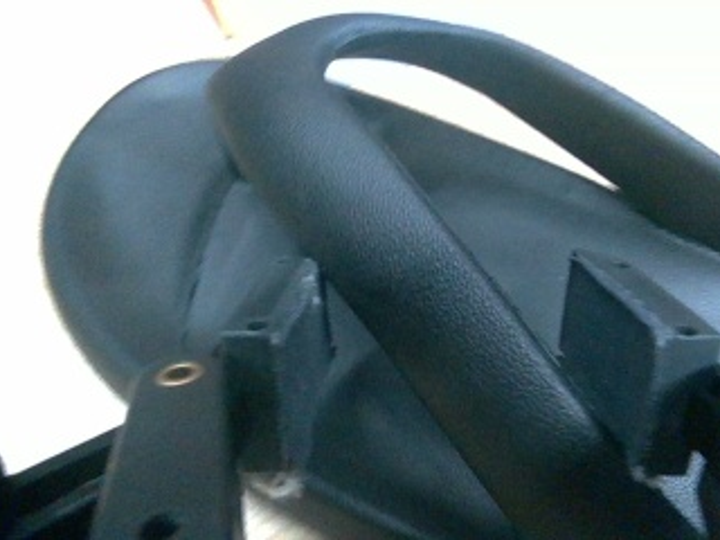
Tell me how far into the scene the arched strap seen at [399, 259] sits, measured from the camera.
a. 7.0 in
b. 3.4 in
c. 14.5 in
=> b
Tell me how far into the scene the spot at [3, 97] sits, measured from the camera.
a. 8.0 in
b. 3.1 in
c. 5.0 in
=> a
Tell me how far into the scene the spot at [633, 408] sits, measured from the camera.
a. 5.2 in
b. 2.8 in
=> b
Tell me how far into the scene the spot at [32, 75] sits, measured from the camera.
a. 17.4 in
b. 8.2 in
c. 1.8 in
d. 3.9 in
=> b
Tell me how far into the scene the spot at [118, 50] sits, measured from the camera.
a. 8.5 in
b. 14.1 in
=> a
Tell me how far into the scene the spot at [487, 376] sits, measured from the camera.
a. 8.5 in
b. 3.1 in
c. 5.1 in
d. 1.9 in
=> b
